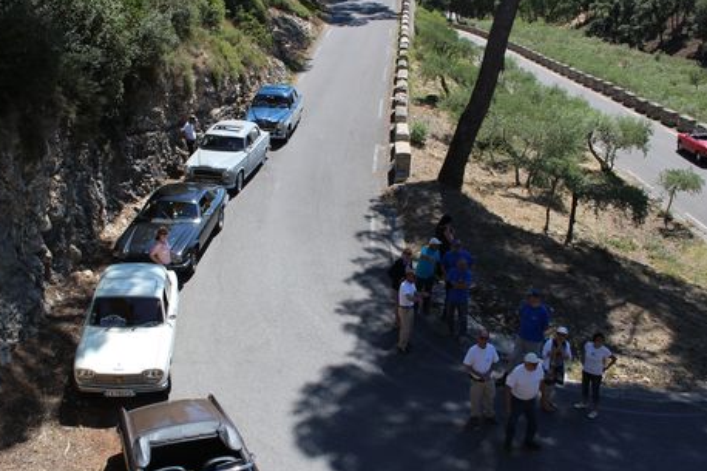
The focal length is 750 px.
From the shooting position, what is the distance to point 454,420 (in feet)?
39.6

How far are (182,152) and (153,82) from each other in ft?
8.59

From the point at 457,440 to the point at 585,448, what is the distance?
1978 mm

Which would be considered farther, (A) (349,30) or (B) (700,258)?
(A) (349,30)

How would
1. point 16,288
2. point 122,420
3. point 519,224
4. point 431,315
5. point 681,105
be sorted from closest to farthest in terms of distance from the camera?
point 122,420
point 16,288
point 431,315
point 519,224
point 681,105

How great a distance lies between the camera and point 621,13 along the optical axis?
79.1m

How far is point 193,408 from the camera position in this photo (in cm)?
1032

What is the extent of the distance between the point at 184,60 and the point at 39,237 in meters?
10.2

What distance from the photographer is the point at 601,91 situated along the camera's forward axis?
1962 inches

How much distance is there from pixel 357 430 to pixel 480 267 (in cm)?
687

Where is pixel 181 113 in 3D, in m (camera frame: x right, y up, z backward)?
(-5.21, 3.68, -22.47)

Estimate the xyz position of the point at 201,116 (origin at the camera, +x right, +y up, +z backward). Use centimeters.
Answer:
(-492, 384, -2405)

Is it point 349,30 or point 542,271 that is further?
point 349,30

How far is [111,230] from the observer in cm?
1778

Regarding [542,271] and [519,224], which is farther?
[519,224]

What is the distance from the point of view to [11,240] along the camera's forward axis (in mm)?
13033

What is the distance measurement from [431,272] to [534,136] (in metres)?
11.4

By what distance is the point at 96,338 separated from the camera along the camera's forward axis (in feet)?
39.4

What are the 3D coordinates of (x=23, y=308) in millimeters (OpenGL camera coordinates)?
(-5826, -1283, -12978)

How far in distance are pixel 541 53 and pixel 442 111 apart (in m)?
35.2

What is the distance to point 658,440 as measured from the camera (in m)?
12.1

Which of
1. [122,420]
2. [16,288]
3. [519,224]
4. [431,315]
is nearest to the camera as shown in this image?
[122,420]

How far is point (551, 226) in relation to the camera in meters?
23.0
